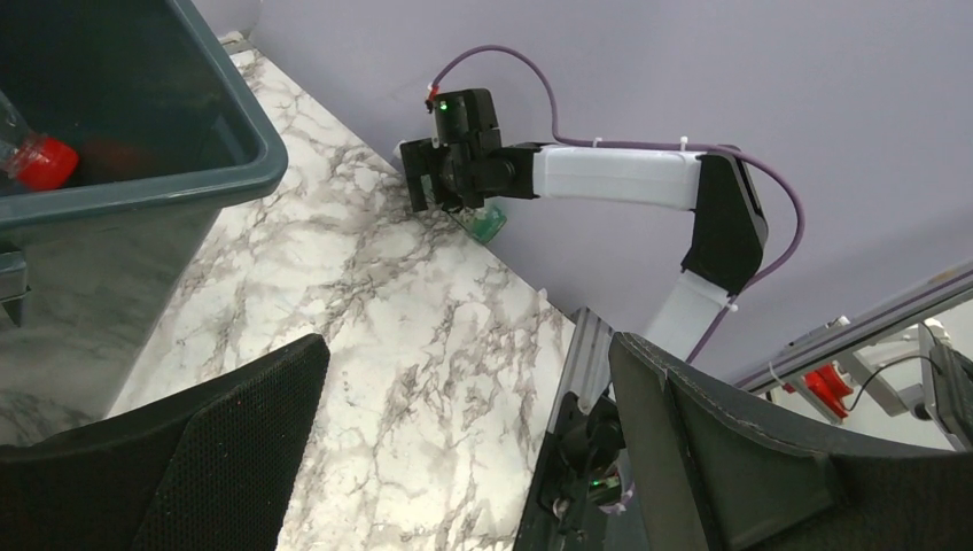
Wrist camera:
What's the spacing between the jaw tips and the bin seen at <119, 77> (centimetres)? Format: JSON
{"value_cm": 24.9}
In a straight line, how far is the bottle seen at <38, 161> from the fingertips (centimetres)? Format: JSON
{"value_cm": 30.7}
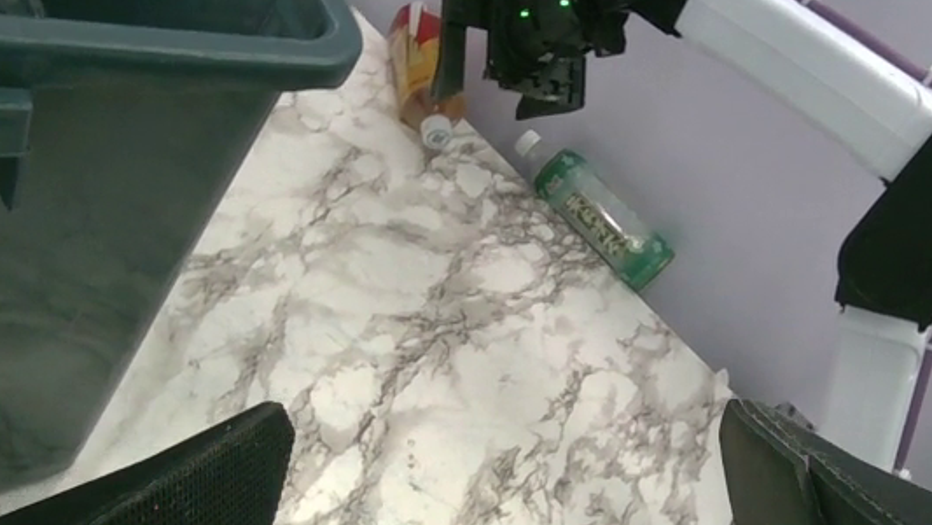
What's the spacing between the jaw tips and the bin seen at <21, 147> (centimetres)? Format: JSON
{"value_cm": 13.6}
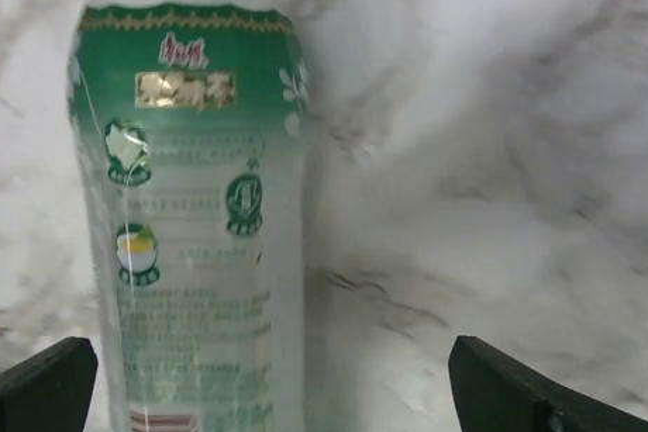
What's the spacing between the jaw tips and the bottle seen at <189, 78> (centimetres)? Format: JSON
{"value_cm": 6.6}
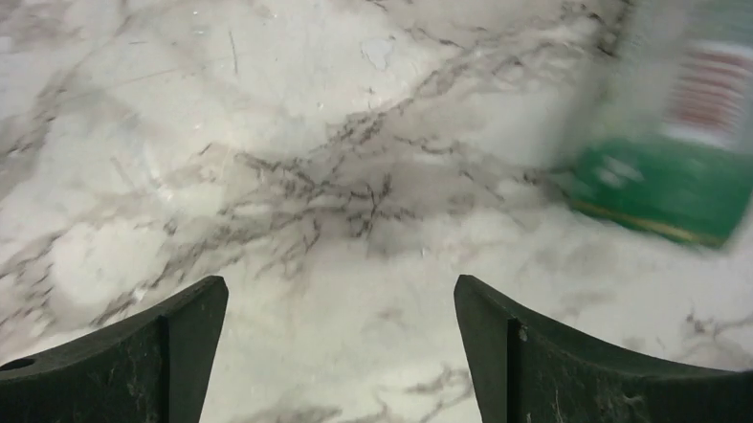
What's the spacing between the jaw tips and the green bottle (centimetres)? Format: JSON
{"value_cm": 18.6}
